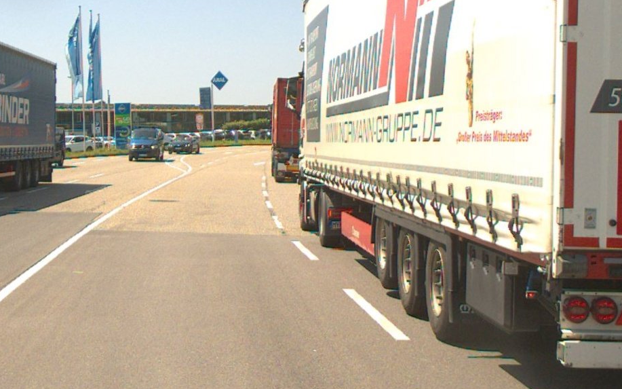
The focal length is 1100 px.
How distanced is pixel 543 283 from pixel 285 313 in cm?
414

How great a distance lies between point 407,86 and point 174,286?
3811mm

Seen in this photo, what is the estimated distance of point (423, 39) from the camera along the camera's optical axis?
9.10 meters

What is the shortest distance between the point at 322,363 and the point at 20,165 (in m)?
25.7

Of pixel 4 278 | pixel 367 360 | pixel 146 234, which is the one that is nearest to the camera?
pixel 367 360

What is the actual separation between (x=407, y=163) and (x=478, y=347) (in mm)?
2034

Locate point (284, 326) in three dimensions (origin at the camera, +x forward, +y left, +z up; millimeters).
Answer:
(9367, 230, -1065)

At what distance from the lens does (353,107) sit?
13.1m

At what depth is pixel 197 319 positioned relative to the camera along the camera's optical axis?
382 inches

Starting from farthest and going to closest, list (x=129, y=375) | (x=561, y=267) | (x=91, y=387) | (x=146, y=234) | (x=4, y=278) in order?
1. (x=146, y=234)
2. (x=4, y=278)
3. (x=129, y=375)
4. (x=91, y=387)
5. (x=561, y=267)

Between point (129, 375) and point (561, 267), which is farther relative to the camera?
point (129, 375)

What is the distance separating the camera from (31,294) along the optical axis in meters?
11.0

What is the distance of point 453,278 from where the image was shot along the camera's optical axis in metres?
8.73

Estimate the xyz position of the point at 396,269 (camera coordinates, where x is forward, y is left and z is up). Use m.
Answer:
(11.12, -0.85, -0.71)

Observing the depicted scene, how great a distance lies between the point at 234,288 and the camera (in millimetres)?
11749

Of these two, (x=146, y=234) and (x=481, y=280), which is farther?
(x=146, y=234)

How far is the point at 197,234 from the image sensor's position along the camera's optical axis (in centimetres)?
1882

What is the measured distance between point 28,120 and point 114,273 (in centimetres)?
2115

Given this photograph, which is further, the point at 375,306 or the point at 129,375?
the point at 375,306

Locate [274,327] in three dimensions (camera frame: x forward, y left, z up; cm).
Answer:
(929, 31, -106)

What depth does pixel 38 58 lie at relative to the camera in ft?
112

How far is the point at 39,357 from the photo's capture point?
7769mm

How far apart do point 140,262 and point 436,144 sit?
657 centimetres
